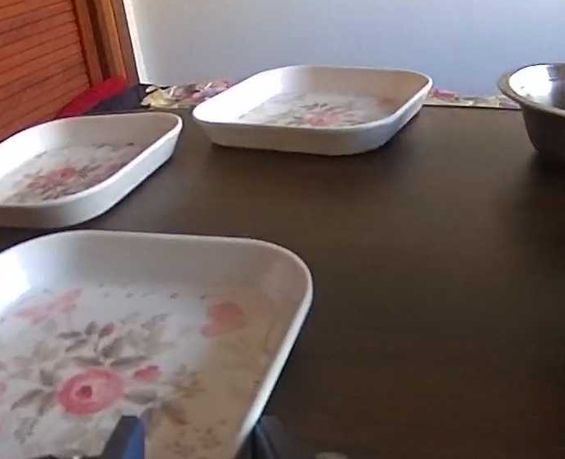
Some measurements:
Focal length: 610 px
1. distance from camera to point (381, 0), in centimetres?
about 193.0 centimetres
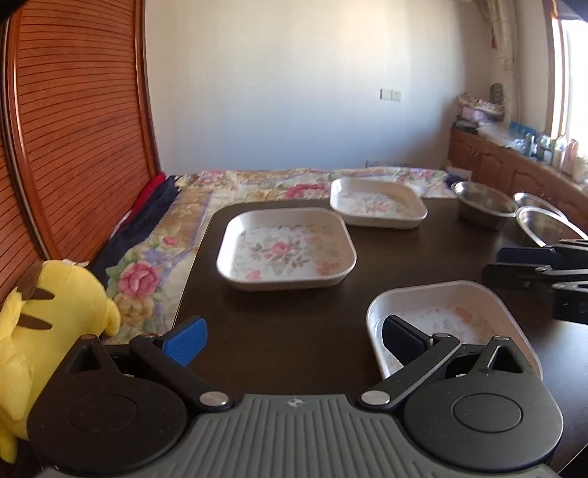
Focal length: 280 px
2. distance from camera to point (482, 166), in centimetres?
about 155.4 centimetres
